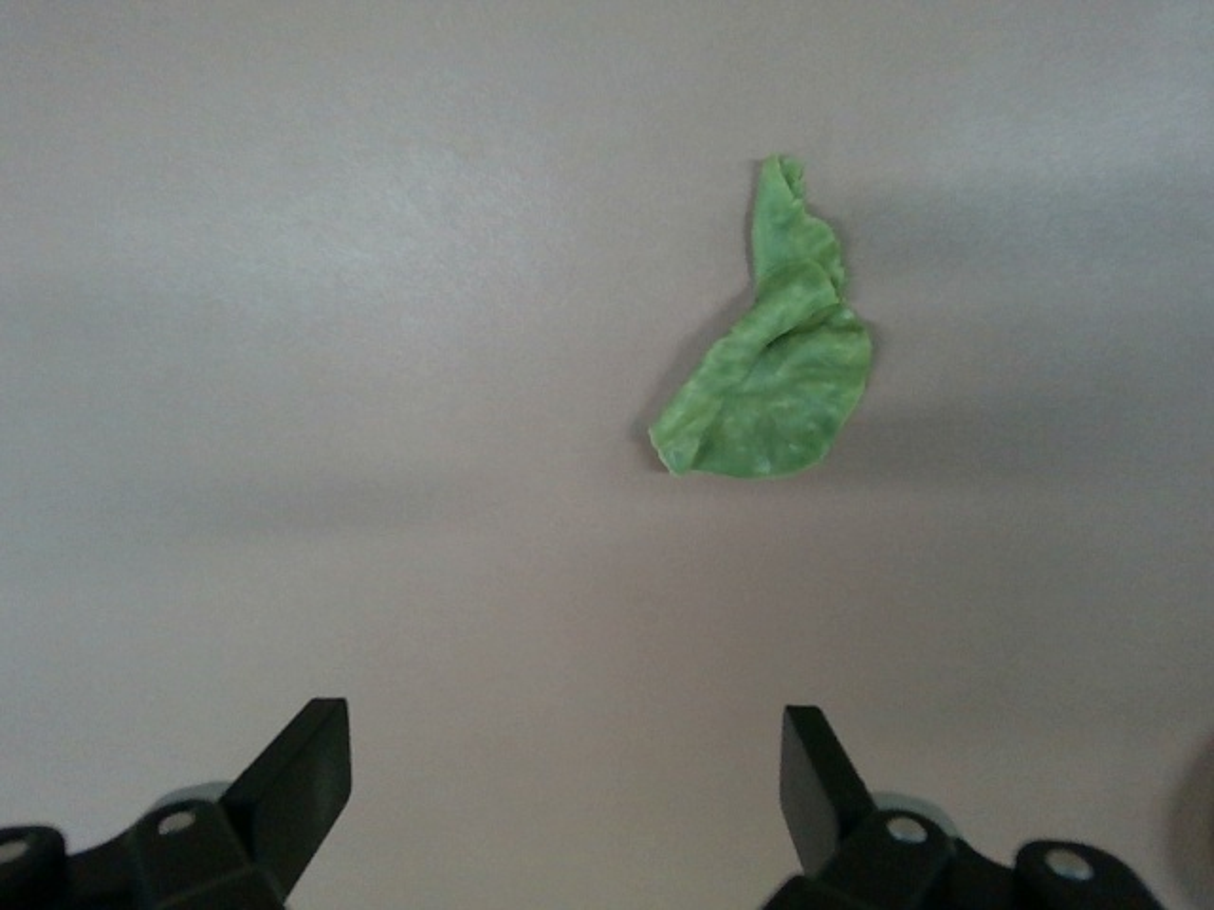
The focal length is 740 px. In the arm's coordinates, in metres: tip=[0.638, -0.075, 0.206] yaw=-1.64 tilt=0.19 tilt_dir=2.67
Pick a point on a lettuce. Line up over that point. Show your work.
Lettuce: at (774, 395)
Where the gripper would land: (623, 478)
Gap right in the image: about 0.071 m
Gap up in the image: about 0.043 m
Image right, in the arm's axes = (cos(yaw), sin(yaw)) = (cos(-1.64), sin(-1.64)) = (-0.069, -0.998)
Image up, in the arm's axes = (-sin(yaw), cos(yaw)) = (0.998, -0.069)
Move = gap right * image right + gap up * image up = 0.071 * (-0.069, -0.998) + 0.043 * (0.998, -0.069) = (0.038, -0.074) m
New position = tip + move = (0.638, -0.075) + (0.038, -0.074) = (0.676, -0.149) m
Distance to move = sqrt(0.038^2 + (-0.074)^2) = 0.083 m
Already lined up (within 0.02 m)? 0.083 >= 0.02, so no
